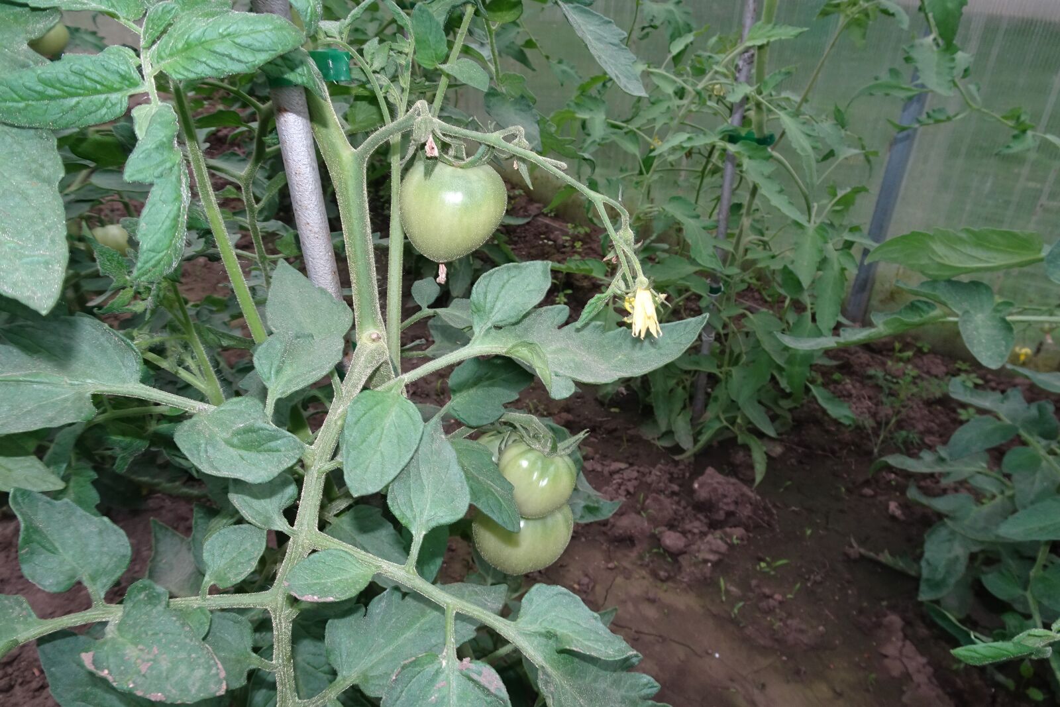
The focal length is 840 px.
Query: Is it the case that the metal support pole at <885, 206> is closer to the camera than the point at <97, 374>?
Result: Nope
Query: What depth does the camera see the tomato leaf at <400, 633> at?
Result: 45.1 cm
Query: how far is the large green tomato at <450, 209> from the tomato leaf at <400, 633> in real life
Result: 23.1 cm
